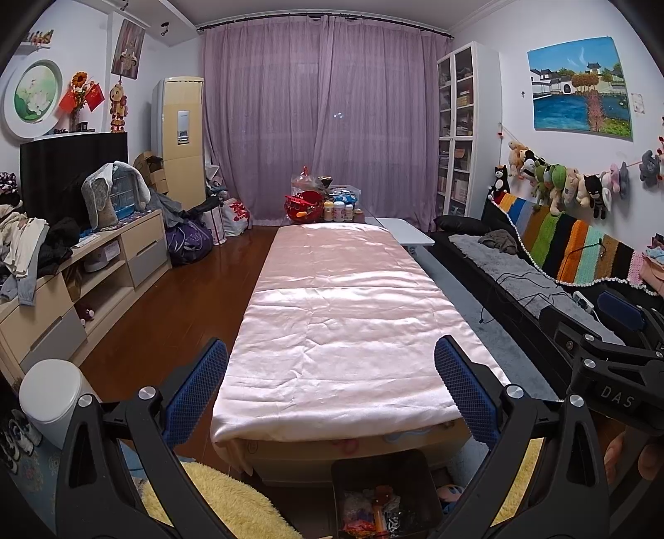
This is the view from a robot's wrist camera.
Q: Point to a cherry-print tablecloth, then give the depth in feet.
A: I don't see the cherry-print tablecloth anywhere in the frame.
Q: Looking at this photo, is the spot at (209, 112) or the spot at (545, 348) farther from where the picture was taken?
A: The spot at (209, 112)
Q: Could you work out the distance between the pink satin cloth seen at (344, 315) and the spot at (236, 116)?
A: 8.2 feet
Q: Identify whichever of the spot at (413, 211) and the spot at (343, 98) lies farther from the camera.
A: The spot at (413, 211)
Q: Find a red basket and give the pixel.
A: (301, 210)
